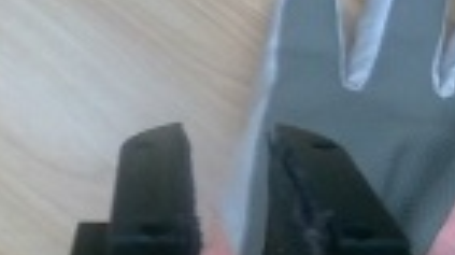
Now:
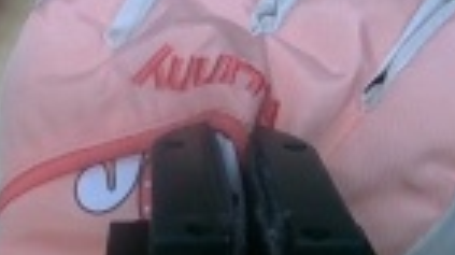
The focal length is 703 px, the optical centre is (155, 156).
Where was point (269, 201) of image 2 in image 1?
on the gripper
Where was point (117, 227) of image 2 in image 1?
on the gripper
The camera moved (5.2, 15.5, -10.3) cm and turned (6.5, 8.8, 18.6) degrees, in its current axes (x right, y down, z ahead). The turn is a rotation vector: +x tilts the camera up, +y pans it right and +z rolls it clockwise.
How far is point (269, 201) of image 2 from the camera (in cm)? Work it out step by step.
Match in image 1: it moves with the camera, so can't triangulate
Depth by eye ≈ 8.8 cm
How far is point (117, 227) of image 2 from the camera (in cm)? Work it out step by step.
Match in image 1: it moves with the camera, so can't triangulate
Depth by eye ≈ 9.7 cm
